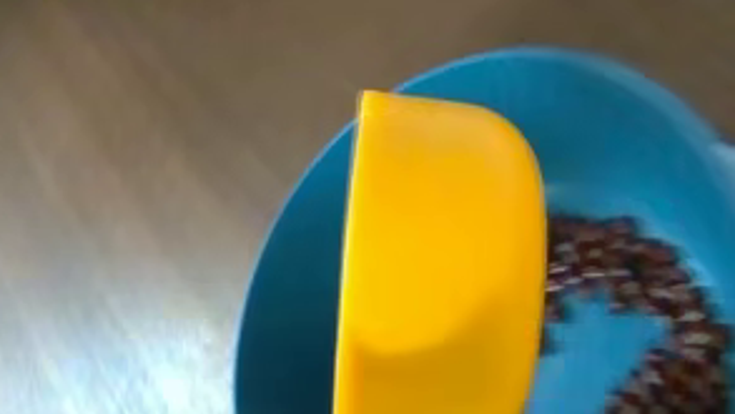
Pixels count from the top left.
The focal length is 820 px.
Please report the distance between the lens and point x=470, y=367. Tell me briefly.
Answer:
The camera sees point x=470, y=367 at a depth of 11.2 cm.
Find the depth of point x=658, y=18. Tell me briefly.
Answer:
The photo places point x=658, y=18 at a depth of 33.2 cm.
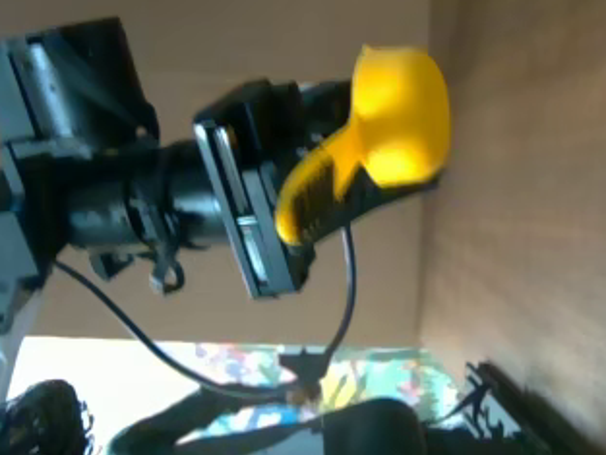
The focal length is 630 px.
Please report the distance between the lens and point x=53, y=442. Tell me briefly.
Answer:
The camera sees point x=53, y=442 at a depth of 9.5 cm.
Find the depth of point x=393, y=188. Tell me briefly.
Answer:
The photo places point x=393, y=188 at a depth of 29.1 cm.
